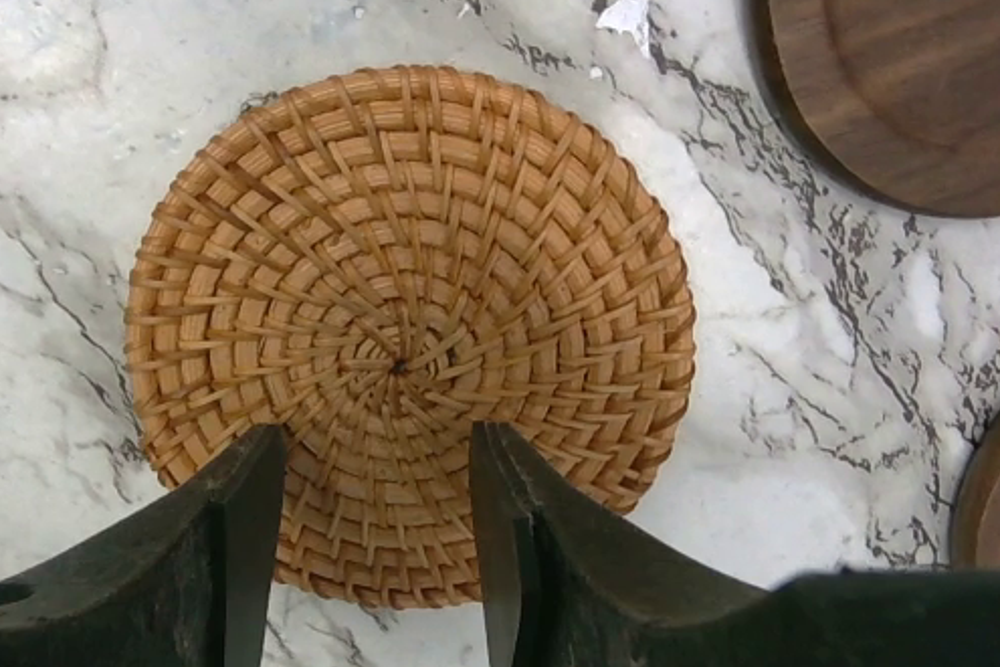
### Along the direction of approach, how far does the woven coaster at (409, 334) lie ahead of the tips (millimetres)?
Around 14 mm.

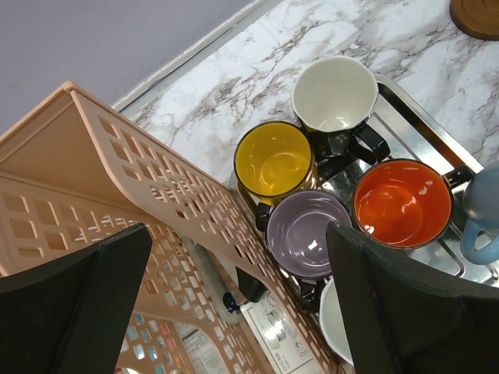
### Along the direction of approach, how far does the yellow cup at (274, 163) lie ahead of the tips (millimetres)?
Around 210 mm.

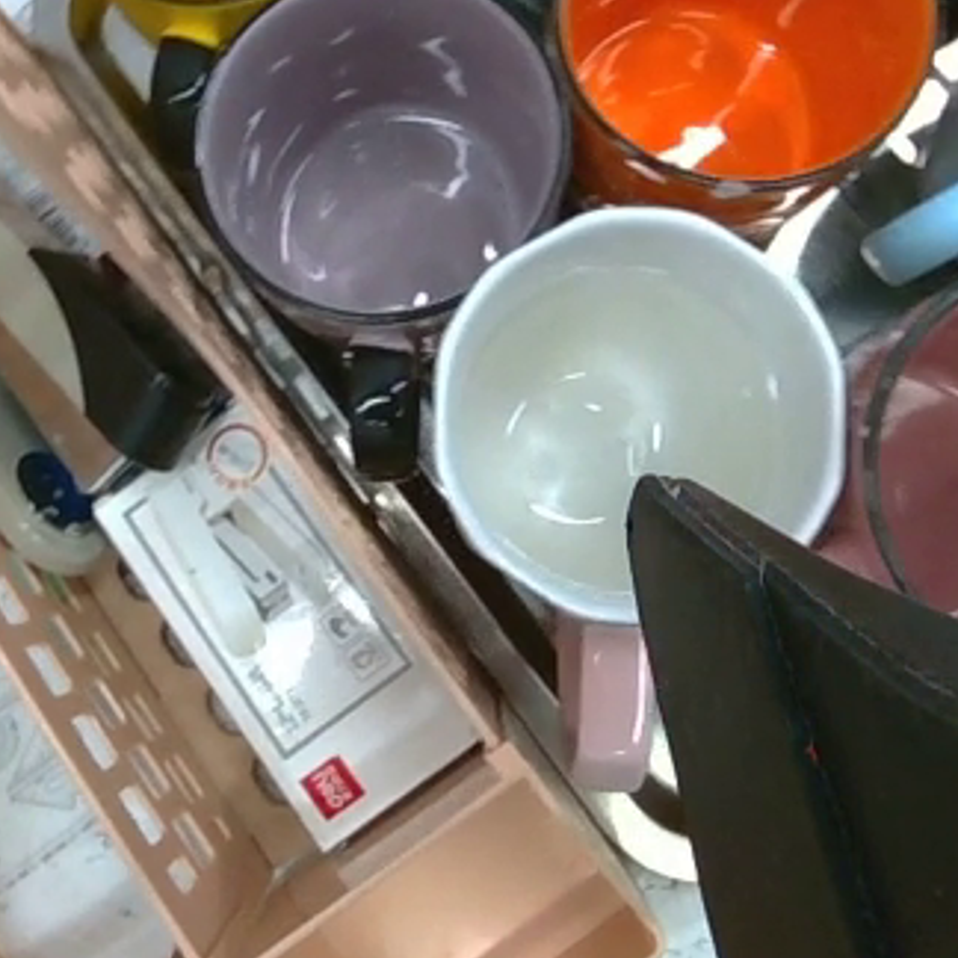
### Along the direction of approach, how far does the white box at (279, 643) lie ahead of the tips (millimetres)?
Around 56 mm.

